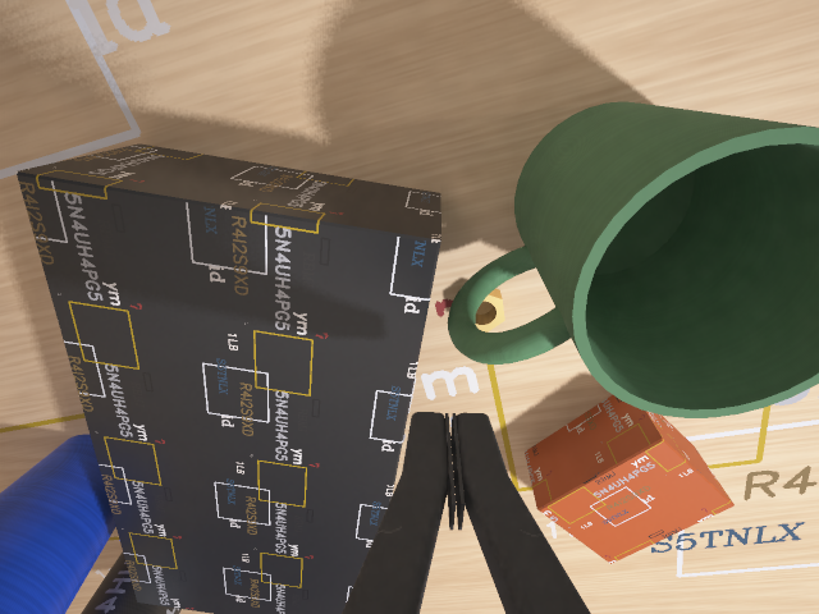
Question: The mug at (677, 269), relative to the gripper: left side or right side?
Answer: Right.

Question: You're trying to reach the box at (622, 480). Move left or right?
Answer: Right.

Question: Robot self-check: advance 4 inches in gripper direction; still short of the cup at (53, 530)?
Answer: No.

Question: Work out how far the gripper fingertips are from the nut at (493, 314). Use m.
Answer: About 0.094 meters.

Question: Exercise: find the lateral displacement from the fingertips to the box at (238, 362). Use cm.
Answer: Left by 7.3 centimeters.

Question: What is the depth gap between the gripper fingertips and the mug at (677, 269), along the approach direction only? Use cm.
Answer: About 6.9 centimeters.

